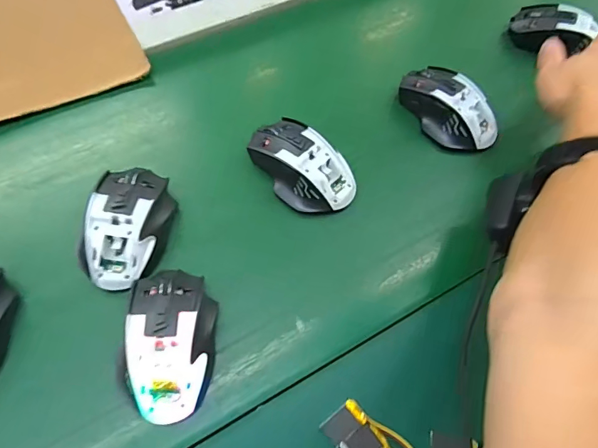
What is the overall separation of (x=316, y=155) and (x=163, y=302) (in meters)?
0.195

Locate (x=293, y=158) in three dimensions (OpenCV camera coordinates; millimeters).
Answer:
(-7, -60, 400)

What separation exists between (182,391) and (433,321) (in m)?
0.215

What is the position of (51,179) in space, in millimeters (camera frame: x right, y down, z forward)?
(-245, -44, 405)

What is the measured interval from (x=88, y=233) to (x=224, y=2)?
0.360 m

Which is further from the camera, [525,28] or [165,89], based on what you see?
[525,28]

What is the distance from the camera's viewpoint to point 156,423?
304mm

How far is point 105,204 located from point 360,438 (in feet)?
0.917

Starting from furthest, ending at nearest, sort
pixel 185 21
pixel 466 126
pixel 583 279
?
pixel 185 21
pixel 466 126
pixel 583 279

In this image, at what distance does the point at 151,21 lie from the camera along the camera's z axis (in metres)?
0.522

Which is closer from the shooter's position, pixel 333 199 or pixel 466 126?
pixel 333 199

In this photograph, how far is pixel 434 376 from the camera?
34.8cm

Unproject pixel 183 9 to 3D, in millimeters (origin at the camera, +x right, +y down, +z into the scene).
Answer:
(-147, -267, 537)

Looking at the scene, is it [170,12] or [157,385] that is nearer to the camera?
[157,385]

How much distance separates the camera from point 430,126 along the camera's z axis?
487 mm

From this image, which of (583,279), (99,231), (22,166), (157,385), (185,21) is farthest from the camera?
(185,21)

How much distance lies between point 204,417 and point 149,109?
0.322 metres

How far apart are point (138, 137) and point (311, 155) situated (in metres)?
0.185

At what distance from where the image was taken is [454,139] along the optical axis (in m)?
0.476

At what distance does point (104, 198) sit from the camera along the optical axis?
36.0cm

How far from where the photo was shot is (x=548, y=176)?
1.051 feet

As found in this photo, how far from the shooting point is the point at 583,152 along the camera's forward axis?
12.17 inches

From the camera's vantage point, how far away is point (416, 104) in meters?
0.484
